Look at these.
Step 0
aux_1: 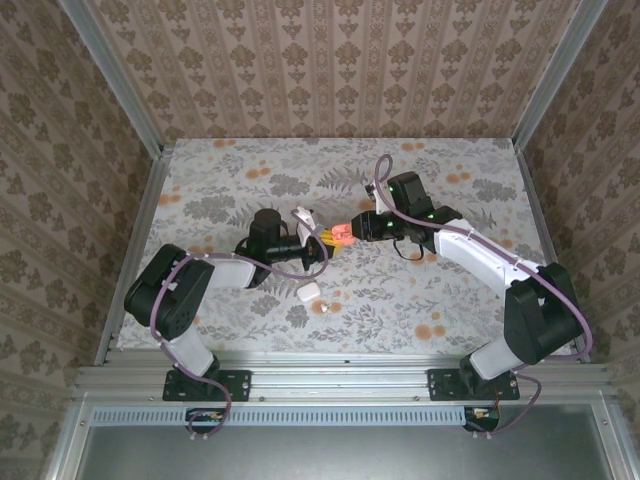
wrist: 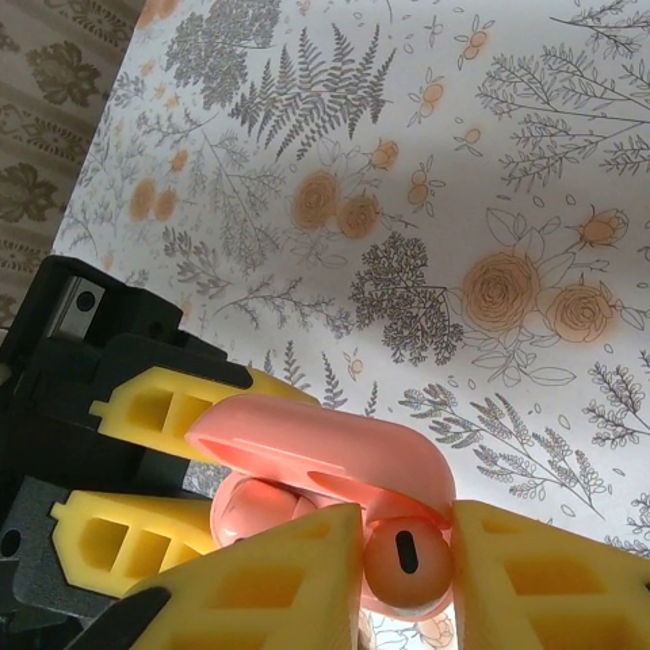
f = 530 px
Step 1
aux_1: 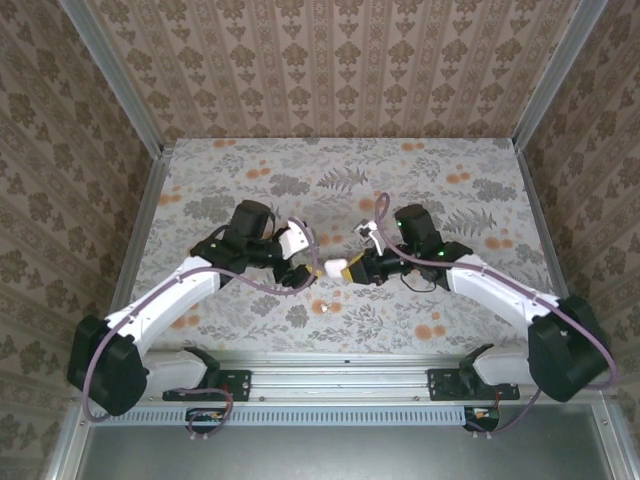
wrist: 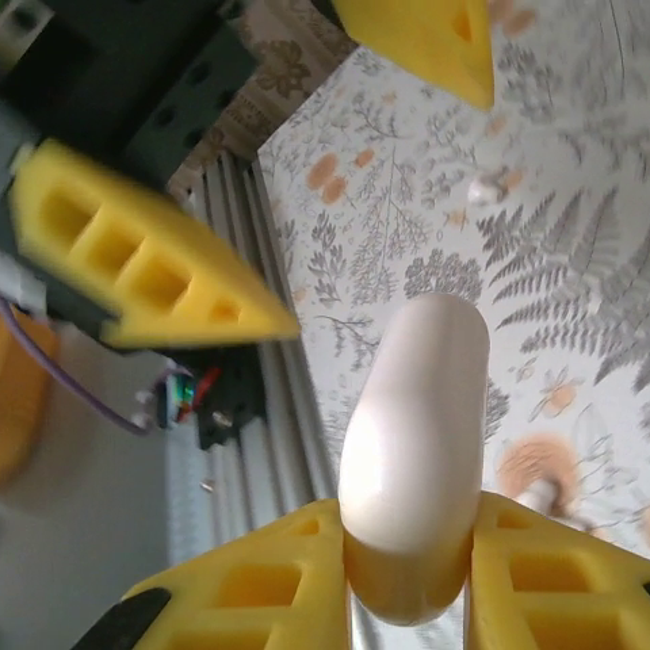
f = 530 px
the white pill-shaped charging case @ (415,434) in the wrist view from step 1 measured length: 0.06 m
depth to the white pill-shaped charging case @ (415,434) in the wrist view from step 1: 0.07 m
